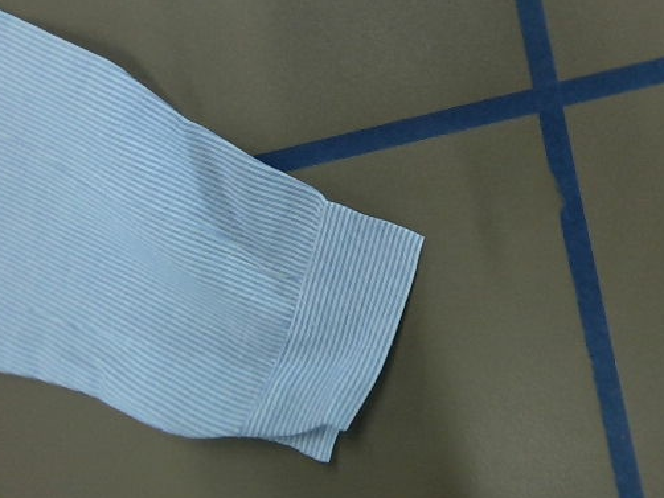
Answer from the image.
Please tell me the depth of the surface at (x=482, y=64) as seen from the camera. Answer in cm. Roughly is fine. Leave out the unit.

24

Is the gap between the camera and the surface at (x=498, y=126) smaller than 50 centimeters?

Yes

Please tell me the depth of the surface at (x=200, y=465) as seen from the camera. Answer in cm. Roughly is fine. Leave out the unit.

28

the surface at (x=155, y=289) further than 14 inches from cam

No

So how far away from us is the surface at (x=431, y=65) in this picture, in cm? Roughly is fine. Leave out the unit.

25

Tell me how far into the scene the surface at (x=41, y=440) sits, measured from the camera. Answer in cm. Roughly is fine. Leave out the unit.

29

